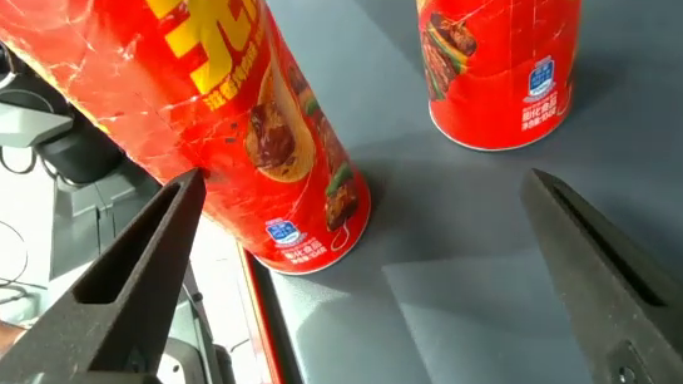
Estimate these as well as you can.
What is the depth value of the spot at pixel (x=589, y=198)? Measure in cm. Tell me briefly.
17.6 cm, roughly.
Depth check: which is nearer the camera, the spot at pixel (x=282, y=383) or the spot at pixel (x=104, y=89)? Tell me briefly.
the spot at pixel (x=104, y=89)
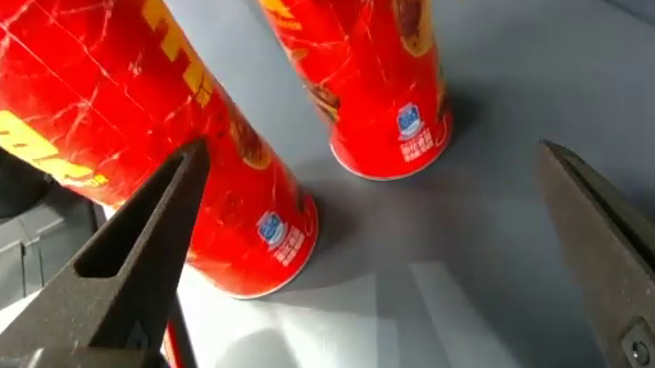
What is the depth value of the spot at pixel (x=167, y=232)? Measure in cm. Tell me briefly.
9.6 cm, roughly.
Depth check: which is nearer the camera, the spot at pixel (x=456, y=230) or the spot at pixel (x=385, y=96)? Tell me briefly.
the spot at pixel (x=385, y=96)
